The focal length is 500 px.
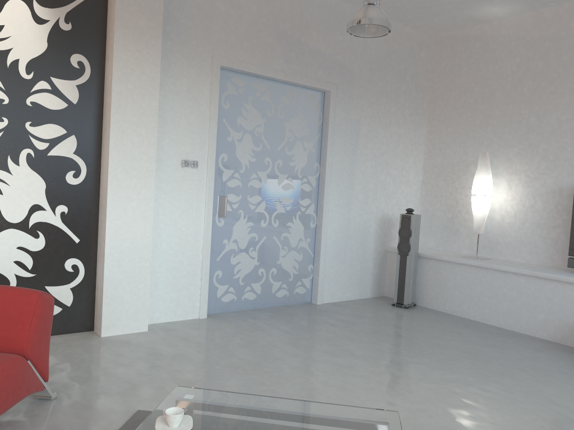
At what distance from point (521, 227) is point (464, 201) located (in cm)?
80

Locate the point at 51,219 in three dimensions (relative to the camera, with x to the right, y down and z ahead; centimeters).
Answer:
(-189, 4, 400)

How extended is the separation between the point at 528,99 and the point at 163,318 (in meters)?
4.63

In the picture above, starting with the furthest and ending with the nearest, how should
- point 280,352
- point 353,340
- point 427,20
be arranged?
1. point 427,20
2. point 353,340
3. point 280,352

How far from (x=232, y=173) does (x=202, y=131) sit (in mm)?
562

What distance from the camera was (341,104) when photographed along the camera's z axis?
580 cm

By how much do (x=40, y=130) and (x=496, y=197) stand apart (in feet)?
16.1

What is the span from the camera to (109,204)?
4.07 meters

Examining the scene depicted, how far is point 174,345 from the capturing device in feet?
13.2

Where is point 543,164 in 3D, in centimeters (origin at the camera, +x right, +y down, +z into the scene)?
(284, -56, 551)

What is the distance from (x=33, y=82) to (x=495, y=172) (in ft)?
16.3

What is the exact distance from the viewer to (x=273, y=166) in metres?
5.39

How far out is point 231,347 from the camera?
4.04 m

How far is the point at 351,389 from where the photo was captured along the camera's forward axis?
10.9 ft

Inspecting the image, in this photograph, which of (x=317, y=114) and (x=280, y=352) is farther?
(x=317, y=114)

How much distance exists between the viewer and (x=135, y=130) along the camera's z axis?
4152mm

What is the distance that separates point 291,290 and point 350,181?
4.89 ft

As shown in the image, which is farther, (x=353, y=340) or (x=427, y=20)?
(x=427, y=20)

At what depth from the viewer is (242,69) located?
194 inches

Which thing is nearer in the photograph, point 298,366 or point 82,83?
point 298,366

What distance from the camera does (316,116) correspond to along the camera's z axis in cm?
571

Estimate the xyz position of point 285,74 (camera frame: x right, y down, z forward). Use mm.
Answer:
(-15, -1487, 5263)

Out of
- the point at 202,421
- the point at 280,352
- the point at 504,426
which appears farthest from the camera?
the point at 280,352
